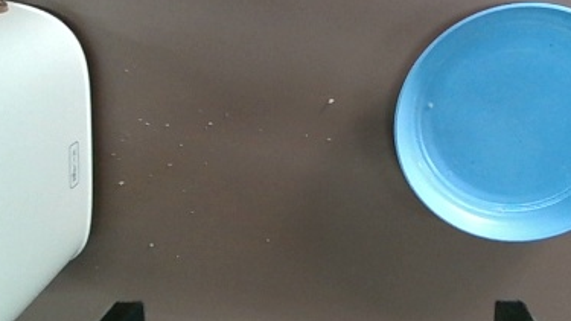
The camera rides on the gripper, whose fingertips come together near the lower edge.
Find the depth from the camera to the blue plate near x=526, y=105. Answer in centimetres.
~47 centimeters
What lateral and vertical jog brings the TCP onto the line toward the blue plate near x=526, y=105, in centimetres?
14 centimeters right, then 2 centimeters up
